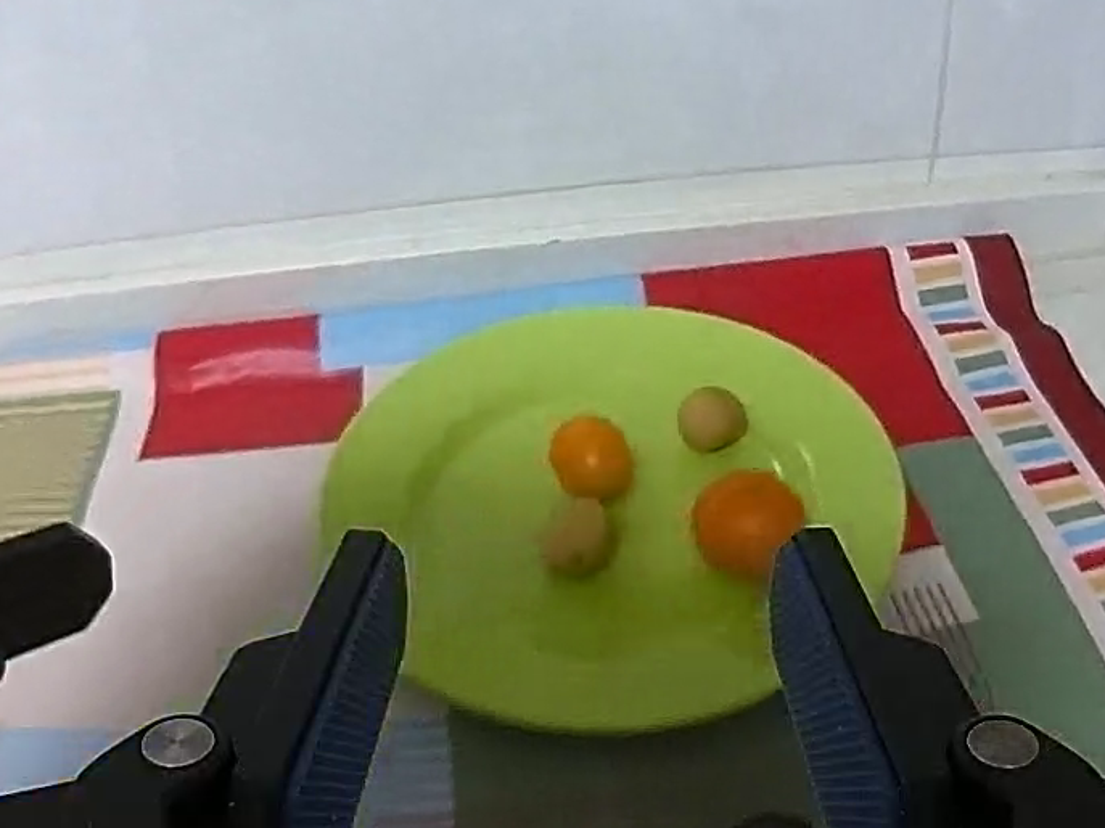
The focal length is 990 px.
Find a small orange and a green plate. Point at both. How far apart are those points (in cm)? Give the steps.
Small orange: at (747, 513), depth: about 32.6 cm
Green plate: at (649, 643), depth: about 31.5 cm
Difference across the image: about 5.4 cm
Depth difference = 32.6 - 31.5 = 1.1 cm
Straight-line distance = sqrt(difference across the image^2 + depth difference^2) = sqrt(5.4^2 + 1.1^2) = 5.5 cm
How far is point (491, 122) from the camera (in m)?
0.45
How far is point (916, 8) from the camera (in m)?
0.44
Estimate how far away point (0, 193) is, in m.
0.43
